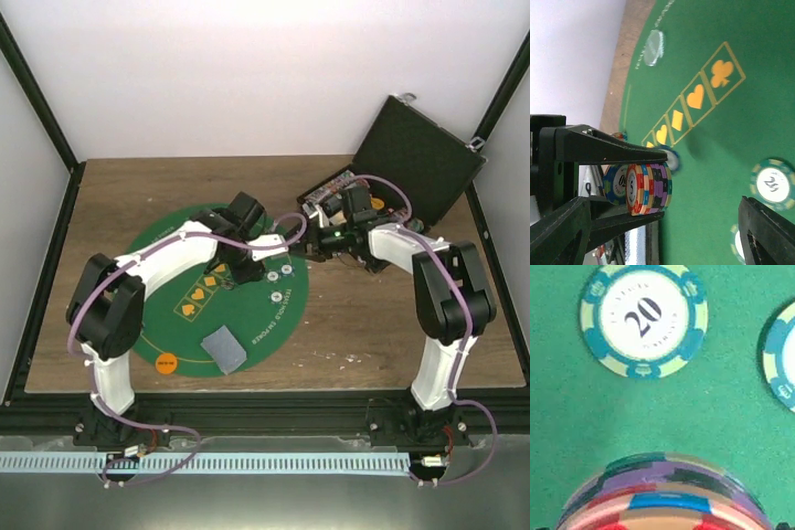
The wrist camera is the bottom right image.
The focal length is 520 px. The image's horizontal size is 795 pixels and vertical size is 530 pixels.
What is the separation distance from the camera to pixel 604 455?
0.561 ft

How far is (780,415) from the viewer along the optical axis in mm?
165

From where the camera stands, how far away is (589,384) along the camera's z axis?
168 millimetres

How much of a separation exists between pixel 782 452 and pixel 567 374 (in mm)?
74

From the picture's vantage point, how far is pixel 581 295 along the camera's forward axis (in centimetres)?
16.5

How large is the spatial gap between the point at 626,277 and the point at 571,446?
0.06 metres

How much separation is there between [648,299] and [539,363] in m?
0.04

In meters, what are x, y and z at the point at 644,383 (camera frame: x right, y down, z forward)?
(-0.006, -0.005, 0.167)

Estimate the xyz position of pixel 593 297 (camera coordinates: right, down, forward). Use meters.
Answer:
(-0.022, -0.032, 0.163)

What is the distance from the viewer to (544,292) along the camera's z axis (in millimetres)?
165

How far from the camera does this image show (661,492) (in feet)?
0.23

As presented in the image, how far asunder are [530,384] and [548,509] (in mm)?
42

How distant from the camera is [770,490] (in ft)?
0.55

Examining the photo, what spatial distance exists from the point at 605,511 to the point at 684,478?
0.01 meters

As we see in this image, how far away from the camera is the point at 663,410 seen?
0.550ft

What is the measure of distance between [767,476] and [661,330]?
59 millimetres

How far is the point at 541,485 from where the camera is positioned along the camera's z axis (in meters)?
0.17

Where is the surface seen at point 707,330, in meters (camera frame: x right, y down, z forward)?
(0.014, -0.022, 0.163)
